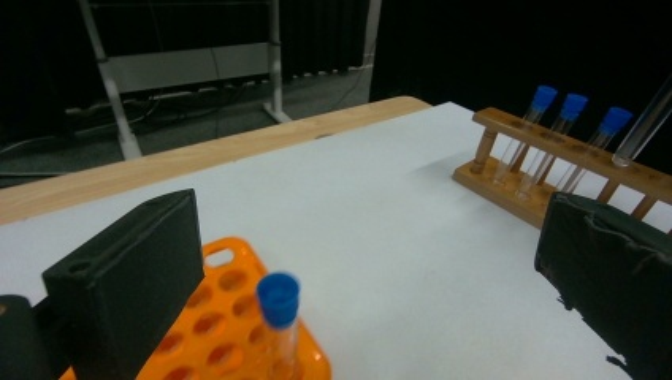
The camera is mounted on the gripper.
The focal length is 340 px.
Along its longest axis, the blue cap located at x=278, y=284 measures 0.8 in.
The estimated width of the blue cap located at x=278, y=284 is 0.6 in.
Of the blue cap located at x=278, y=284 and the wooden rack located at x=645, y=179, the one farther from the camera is the wooden rack.
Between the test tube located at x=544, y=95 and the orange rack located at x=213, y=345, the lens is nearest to the orange rack.
